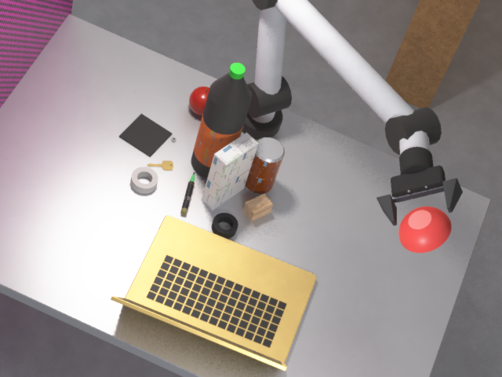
Q1. How far does the camera sit from the block at (257, 207)?
A1. approximately 2.61 metres

Q2. Tell me the distance from the viewpoint to the bottle at (221, 117).
A2. approximately 2.51 metres

Q3. The bottle at (221, 117) from the box at (229, 170), distance?
A3. approximately 0.11 metres

Q4. How far from the camera would you say point (205, 113) is?
A4. approximately 2.54 metres

Q5. Depth of the box at (229, 170) from the viewer?
A5. approximately 2.53 metres

Q6. What's the camera depth reading for point (209, 140)?
A6. approximately 2.58 metres

Q7. What's the distance from my viewpoint to point (178, 37)?
A7. approximately 3.90 metres

